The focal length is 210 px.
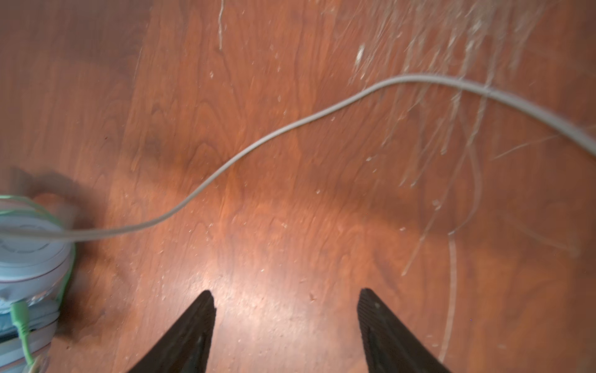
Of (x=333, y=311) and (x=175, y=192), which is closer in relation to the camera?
(x=333, y=311)

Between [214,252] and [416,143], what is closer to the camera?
[416,143]

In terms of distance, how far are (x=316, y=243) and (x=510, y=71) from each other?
180 mm

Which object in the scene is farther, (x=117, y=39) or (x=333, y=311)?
(x=117, y=39)

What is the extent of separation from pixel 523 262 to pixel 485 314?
40 millimetres

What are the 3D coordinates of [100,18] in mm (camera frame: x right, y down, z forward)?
(-235, -195, 265)

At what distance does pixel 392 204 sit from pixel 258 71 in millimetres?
163

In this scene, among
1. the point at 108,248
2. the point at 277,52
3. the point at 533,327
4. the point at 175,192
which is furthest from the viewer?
the point at 108,248

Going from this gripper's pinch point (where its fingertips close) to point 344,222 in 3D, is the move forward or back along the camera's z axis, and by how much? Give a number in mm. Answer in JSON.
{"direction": "forward", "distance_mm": 76}

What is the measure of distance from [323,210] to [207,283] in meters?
0.130

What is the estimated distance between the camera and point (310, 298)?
0.571 feet

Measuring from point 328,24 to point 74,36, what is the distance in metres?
0.335

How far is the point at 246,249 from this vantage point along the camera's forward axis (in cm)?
19.2

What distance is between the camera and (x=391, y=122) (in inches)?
6.49

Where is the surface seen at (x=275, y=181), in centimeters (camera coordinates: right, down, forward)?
(-0.9, 0.0, 18.9)

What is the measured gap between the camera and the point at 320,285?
17.3cm

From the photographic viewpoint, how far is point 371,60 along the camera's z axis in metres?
0.172

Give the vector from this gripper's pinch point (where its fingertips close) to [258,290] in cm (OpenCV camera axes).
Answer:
(-2.3, 4.0, 9.3)

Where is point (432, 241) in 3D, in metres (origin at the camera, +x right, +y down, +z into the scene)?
(0.107, 0.041, 0.153)

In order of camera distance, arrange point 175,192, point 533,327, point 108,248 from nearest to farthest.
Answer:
1. point 533,327
2. point 175,192
3. point 108,248

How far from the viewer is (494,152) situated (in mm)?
145

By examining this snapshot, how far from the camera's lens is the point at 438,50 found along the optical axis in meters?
0.159

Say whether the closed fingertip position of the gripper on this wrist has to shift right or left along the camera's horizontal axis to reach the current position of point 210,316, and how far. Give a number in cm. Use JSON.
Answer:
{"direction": "left", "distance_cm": 2.9}

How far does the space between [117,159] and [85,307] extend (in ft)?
0.545

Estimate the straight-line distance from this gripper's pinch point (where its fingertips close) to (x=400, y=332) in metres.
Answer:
0.047

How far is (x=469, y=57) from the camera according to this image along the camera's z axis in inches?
6.02

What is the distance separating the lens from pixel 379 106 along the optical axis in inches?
6.62
